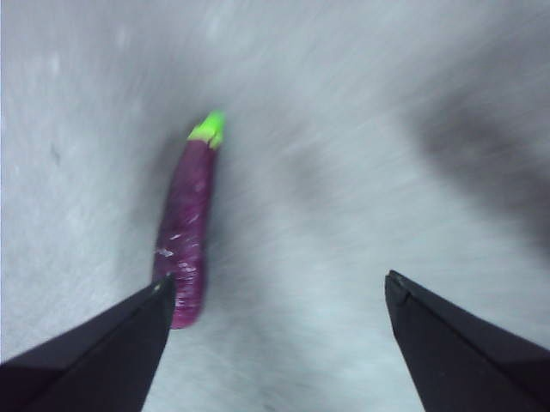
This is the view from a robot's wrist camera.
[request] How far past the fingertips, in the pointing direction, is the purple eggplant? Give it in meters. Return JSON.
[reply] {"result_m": 0.143}
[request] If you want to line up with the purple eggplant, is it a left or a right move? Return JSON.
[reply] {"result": "left"}
